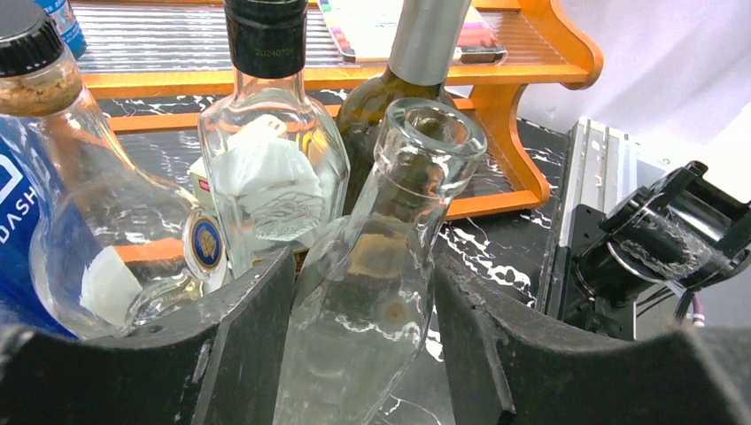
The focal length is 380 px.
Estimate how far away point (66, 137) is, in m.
0.132
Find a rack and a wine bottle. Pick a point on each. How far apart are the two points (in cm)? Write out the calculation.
Rack: pixel (142, 62), depth ≈ 26.5 cm
Wine bottle: pixel (274, 155), depth ≈ 16.8 cm
Offset in the image plane ≈ 14.2 cm
Depth offset = 26.5 - 16.8 = 9.7 cm
Straight-line distance = √(offset in the image plane² + depth offset²) = √(14.2² + 9.7²) = 17.2 cm
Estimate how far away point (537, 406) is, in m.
0.060
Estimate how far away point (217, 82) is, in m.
0.254
